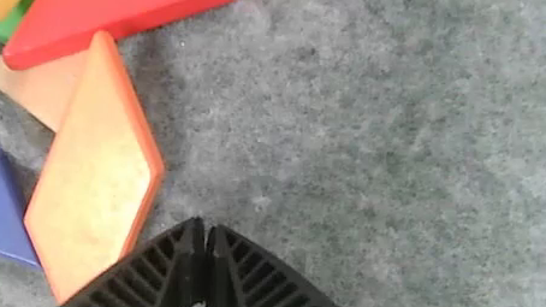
Operator: 4 cm wide hole, the orange parallelogram at <104, 170> pass or not
Robot: yep
Operator: The orange parallelogram at <104, 170> — real length? I need it in centimetres.
Robot: roughly 5.1 cm
